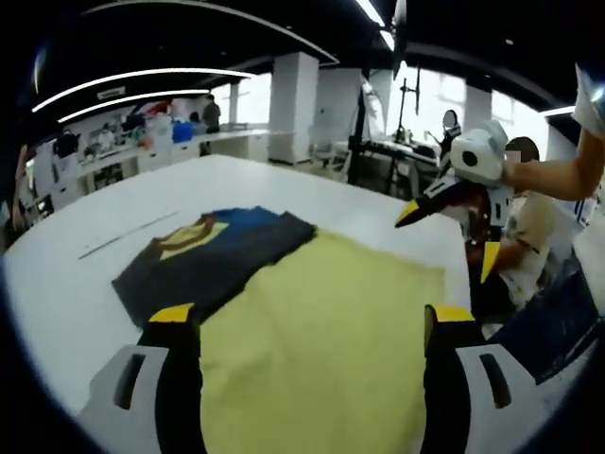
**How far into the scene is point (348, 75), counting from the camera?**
Looks like 3.87m.

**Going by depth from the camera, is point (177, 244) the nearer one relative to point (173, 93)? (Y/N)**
Y.

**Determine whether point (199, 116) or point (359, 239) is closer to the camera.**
Point (359, 239) is nearer.

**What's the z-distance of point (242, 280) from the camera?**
0.23m or so.

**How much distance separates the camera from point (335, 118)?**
Maybe 4.45m.

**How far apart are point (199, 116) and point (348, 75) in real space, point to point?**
Roughly 3.55m.

